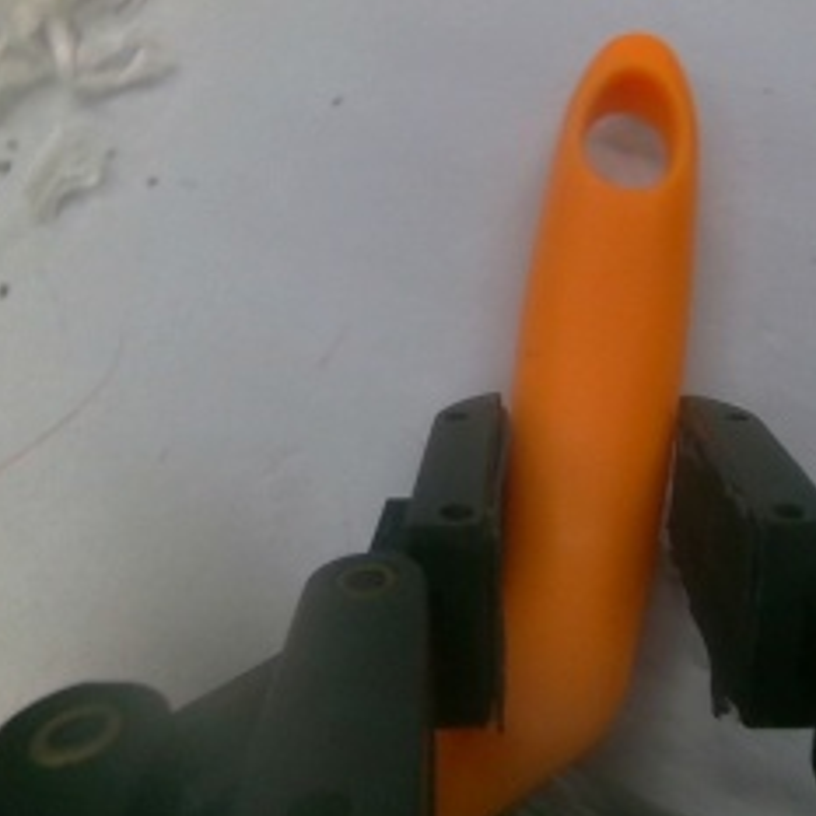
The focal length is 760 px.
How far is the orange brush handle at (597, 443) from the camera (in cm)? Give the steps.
Physical size ~ 1.9 cm
Edges: (511, 426), (666, 457)
Size in the image = sqrt((666 - 511)**2 + (457 - 426)**2) = 158 px
Depth = focal length * physical size / size in the image = 760 * 1.9 / 158 = 9.1 cm
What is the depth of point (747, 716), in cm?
7.4
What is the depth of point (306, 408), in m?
0.119
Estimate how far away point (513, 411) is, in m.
0.097
